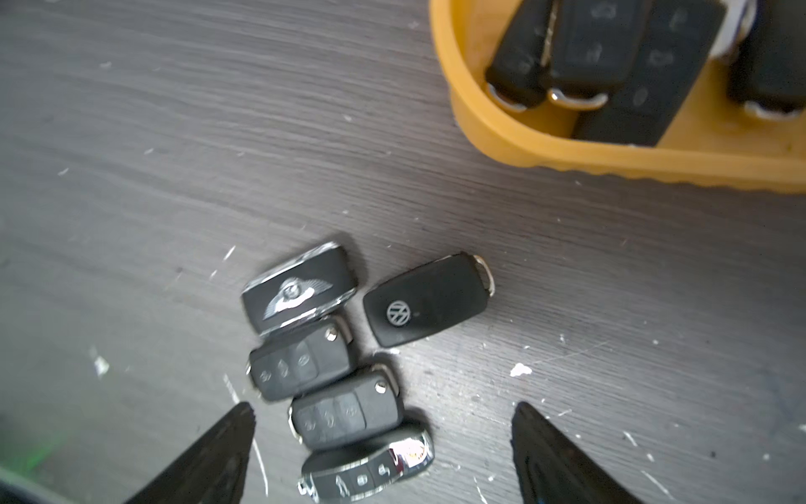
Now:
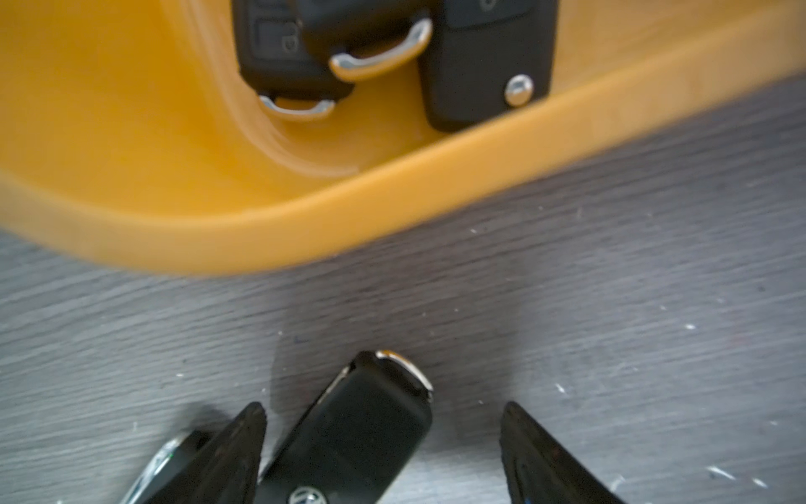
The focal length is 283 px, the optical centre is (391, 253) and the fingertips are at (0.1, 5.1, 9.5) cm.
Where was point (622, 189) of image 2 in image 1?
[655, 242]
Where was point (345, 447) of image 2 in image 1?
[437, 292]
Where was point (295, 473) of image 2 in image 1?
[400, 292]
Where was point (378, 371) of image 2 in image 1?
[471, 264]
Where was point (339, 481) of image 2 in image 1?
[423, 308]
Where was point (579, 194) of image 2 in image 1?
[629, 231]
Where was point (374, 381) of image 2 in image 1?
[467, 267]
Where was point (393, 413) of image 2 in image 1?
[471, 289]
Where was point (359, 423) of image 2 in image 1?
[450, 284]
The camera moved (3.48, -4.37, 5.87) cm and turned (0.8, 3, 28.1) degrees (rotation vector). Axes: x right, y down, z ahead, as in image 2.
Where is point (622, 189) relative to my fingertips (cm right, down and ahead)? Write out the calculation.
Same point in image 1: (655, 242)
Lens distortion: small, but non-square pixels can throw off triangulation
Estimated depth ≈ 8.6 cm
Right of the camera = (x - centre x) · depth / focal length = (622 - 391) · 8.6 / 283 = 7.0 cm
Down from the camera = (y - centre y) · depth / focal length = (189 - 253) · 8.6 / 283 = -1.9 cm
Offset = (right, down, depth) - fingertips = (7.0, -1.9, 8.6) - (0.1, 5.1, 9.5) = (6.9, -7.0, -0.9) cm
Between the fingers? no
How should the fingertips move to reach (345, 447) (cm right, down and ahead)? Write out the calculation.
Same point in image 1: (437, 292)
Lens distortion: small
Corrected for the turn = (437, 292) rotated by (-0.8, -3, -28.1) degrees = (436, 273)
Disparity in y = 273 - 447 = -174 px
Pixels from centre = 273 - 253 = 20 px
Depth = (focal length · move down - pixels from centre · move ahead) / disparity = (283 · (-4.37) - 20 · 5.87) / (-174) = (-1236.71 - 117.4) / (-174) = -1354.11 / (-174) = 7.8 cm
Right of the camera ≈ -1.2 cm
Down from the camera ≈ 5.0 cm
Offset = (right, down, depth) - fingertips = (-1.2, 5.0, 7.8) - (0.1, 5.1, 9.5) = (-1.3, -0.1, -1.7) cm
Between the fingers? yes
